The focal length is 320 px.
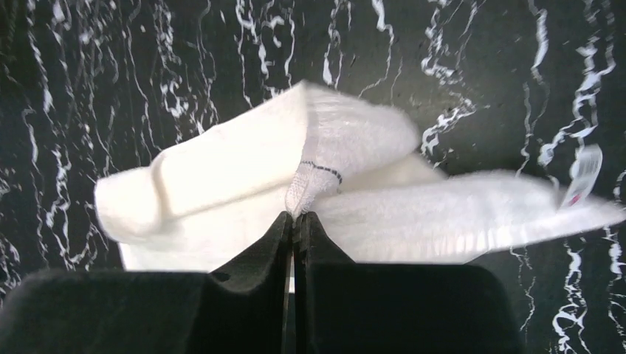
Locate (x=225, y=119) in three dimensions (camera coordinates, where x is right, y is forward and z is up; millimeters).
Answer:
(-100, 364, 69)

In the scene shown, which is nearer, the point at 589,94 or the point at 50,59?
the point at 589,94

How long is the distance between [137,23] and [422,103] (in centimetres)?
33.6

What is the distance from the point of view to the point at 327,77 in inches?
13.10

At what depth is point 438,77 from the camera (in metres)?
0.310

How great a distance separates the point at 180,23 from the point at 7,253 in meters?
0.425

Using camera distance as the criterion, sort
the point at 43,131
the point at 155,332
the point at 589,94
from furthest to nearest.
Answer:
the point at 43,131 → the point at 589,94 → the point at 155,332

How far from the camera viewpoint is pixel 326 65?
331 millimetres

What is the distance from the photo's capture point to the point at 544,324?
0.318 m

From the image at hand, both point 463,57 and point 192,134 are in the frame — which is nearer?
point 463,57

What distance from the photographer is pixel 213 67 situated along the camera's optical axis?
14.09 inches

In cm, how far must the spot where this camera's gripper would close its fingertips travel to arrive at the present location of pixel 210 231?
24.9

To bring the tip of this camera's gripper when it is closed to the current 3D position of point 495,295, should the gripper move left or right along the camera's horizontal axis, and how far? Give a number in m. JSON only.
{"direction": "right", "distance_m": 0.027}

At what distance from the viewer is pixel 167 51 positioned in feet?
1.206

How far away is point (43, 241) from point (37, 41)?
0.269 m

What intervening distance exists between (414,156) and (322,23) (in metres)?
0.165

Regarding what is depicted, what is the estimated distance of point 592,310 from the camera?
0.308m

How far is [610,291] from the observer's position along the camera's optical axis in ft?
0.993

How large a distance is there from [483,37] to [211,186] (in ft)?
1.032

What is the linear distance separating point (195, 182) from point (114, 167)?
127 millimetres

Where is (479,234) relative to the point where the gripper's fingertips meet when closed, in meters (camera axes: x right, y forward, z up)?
(0.162, 0.145, -0.033)

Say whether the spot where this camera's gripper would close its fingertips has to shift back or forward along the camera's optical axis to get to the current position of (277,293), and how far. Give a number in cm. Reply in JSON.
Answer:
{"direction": "back", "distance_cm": 5.7}

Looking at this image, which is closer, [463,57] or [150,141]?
[463,57]

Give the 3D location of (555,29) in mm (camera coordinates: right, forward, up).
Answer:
(217, 284, 136)

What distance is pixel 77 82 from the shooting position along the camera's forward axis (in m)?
0.399

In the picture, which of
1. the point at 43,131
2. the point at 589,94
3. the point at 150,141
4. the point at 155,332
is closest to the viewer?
the point at 155,332

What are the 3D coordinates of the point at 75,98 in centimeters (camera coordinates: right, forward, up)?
(-30.3, 40.3, 10.4)
